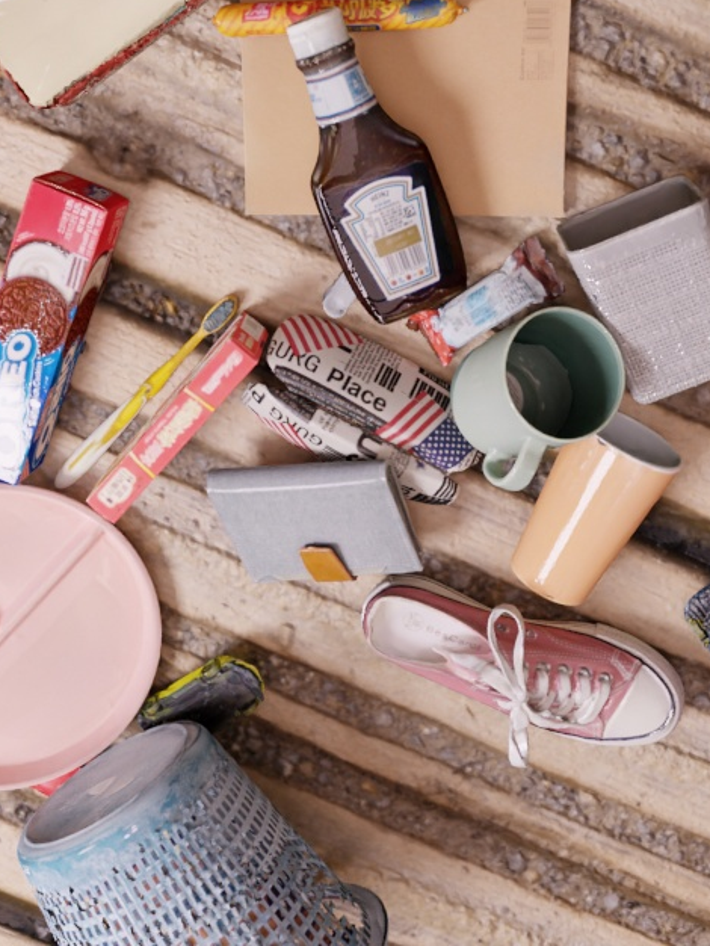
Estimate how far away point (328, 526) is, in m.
0.927
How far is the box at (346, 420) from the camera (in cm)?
94.2
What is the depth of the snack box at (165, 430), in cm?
93.1
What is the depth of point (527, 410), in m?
0.840
